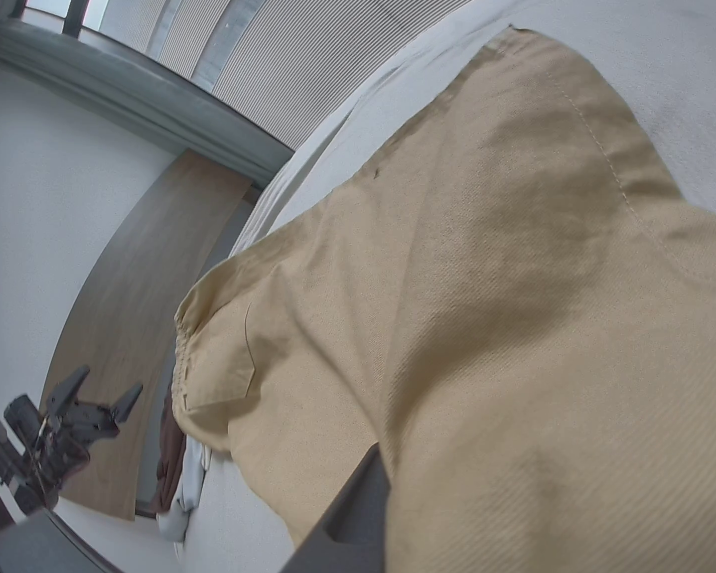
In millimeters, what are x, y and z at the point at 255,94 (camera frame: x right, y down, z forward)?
(-490, -874, 1021)

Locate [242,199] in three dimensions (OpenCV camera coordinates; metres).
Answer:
(-0.589, -0.439, 1.255)

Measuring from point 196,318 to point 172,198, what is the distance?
92.2 cm

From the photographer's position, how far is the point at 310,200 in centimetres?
35.3

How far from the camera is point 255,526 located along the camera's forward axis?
0.138 meters

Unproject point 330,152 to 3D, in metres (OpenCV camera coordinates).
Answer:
(-0.052, -0.227, 0.420)

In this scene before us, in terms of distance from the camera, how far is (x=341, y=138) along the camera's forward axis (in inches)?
16.19

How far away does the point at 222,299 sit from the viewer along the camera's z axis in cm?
37.0

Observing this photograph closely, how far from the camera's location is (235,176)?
124.3cm

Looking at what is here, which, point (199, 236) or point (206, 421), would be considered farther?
point (199, 236)

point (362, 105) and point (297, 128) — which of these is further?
point (297, 128)

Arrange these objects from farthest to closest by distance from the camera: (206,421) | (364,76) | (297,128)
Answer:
(297,128), (364,76), (206,421)

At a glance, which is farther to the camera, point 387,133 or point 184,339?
point 184,339

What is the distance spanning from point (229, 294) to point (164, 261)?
2.609 feet

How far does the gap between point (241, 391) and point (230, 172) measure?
4.330 ft

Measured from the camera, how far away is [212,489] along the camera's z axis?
0.242 metres

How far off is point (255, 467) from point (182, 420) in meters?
0.210

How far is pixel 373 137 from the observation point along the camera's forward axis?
0.271 m

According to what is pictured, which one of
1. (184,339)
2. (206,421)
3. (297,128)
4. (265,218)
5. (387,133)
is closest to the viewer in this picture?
(387,133)

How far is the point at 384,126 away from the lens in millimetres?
262

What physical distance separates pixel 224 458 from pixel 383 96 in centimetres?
52.1

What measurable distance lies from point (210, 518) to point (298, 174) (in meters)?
0.580

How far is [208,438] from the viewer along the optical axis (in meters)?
0.284
